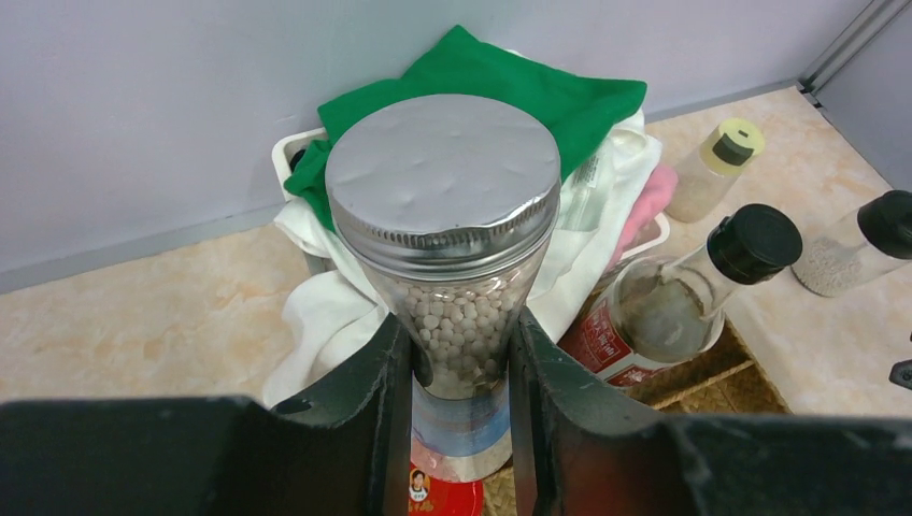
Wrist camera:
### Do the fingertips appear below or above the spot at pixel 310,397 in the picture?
above

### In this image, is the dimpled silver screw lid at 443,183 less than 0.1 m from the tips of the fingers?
yes

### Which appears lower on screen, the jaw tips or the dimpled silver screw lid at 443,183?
the jaw tips

